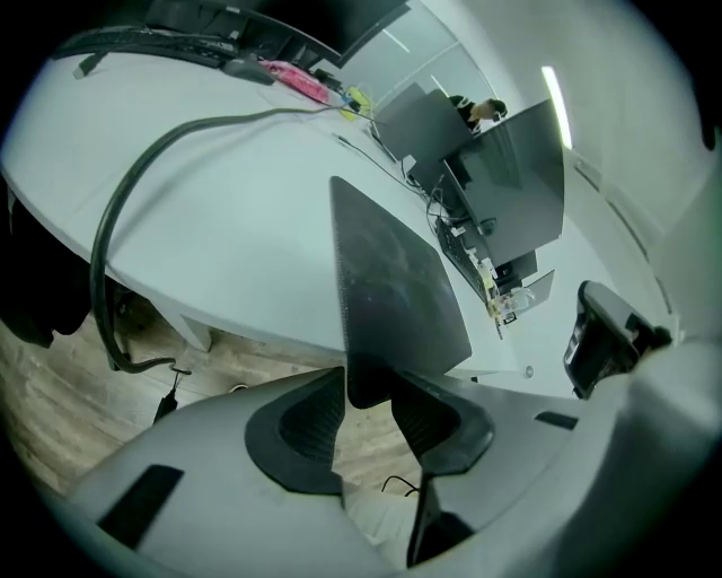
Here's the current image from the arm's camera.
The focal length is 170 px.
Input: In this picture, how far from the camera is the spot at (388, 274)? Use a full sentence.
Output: From where the picture was taken, the spot at (388, 274) is about 162 millimetres away.
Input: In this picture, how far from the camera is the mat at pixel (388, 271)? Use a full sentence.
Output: From where the picture was taken, the mat at pixel (388, 271) is about 165 millimetres away.
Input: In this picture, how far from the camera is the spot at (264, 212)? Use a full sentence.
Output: From where the picture was taken, the spot at (264, 212) is about 94 millimetres away.
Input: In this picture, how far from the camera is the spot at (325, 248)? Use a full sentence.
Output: From where the picture was taken, the spot at (325, 248) is about 120 millimetres away.
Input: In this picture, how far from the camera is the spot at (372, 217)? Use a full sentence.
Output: From where the picture was taken, the spot at (372, 217) is about 192 millimetres away.
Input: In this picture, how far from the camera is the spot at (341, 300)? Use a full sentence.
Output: From where the picture was taken, the spot at (341, 300) is about 112 millimetres away.
